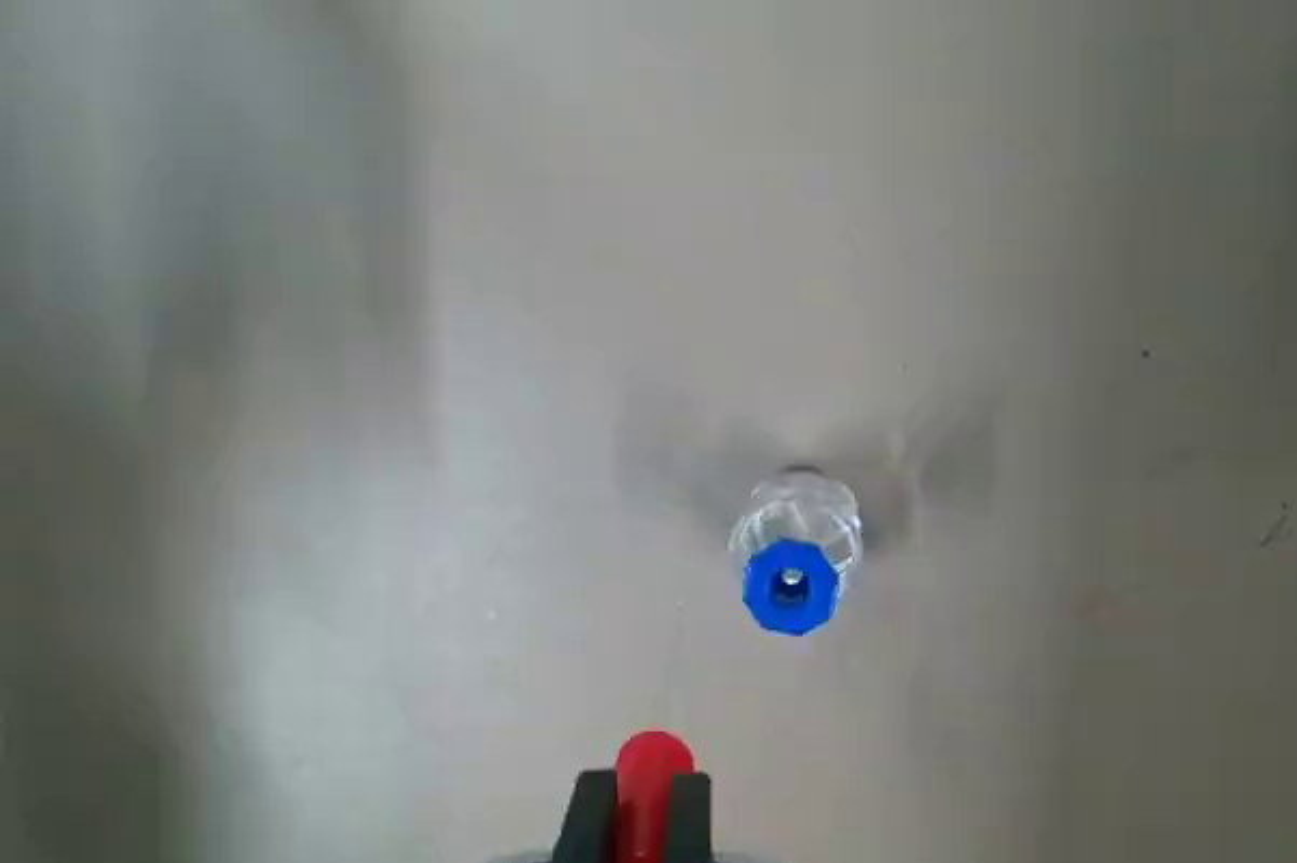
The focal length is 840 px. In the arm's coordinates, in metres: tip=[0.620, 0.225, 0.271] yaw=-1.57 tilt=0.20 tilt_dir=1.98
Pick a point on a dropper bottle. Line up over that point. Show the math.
Dropper bottle: pixel (793, 553)
Where the gripper would land: (748, 586)
Gap right in the image ≈ 0.015 m
Gap up in the image ≈ 0.013 m
Image right, in the arm's axes = (cos(yaw), sin(yaw)) = (cos(-1.57), sin(-1.57)) = (0.001, -1.000)
Image up, in the arm's axes = (-sin(yaw), cos(yaw)) = (1.000, 0.001)
Move = gap right × image right + gap up × image up = 0.015 × (0.001, -1.000) + 0.013 × (1.000, 0.001) = (0.013, -0.015) m
Goal = tip + move = (0.620, 0.225) + (0.013, -0.015) = (0.633, 0.210) m
Distance to move = √(0.013² + (-0.015)²) = 0.01985 m
Lined up before moving (within 0.02 m)? 0.01985 < 0.02, so yes
